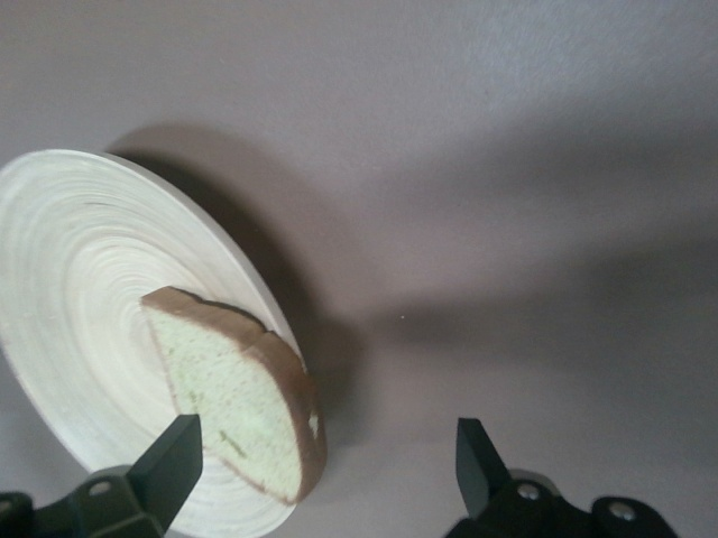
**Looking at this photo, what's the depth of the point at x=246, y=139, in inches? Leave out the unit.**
9.6

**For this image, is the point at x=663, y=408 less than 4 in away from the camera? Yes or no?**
no

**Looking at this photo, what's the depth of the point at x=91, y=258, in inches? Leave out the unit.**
12.4

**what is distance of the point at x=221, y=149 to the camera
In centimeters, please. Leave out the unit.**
25.5

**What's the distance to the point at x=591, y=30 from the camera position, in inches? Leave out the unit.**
6.5

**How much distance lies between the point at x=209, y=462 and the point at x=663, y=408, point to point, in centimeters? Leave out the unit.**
31.0

